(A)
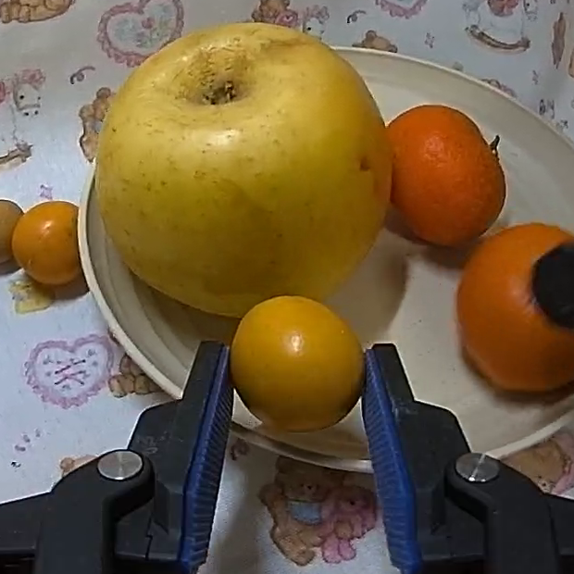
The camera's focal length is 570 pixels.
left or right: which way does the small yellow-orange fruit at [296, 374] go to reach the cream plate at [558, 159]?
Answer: Right
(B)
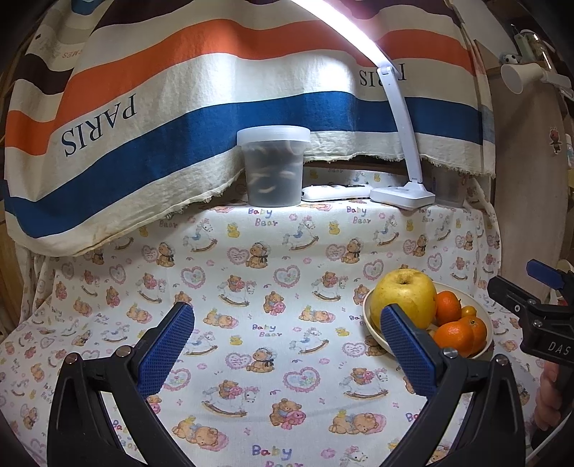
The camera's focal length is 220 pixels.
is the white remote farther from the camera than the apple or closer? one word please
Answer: Farther
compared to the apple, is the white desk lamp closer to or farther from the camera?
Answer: Farther
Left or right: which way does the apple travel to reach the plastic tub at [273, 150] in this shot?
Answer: Left
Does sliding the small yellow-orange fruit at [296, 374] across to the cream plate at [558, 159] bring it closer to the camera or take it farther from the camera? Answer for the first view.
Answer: Farther
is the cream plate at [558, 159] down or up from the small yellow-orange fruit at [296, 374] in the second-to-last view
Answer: Up
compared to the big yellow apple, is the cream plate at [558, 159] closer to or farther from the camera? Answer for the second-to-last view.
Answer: Farther
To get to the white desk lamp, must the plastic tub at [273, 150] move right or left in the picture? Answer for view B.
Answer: Right
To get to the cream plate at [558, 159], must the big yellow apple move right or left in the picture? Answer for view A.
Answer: Right
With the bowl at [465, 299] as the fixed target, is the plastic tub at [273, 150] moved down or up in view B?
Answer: Down
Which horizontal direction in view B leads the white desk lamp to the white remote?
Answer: Left
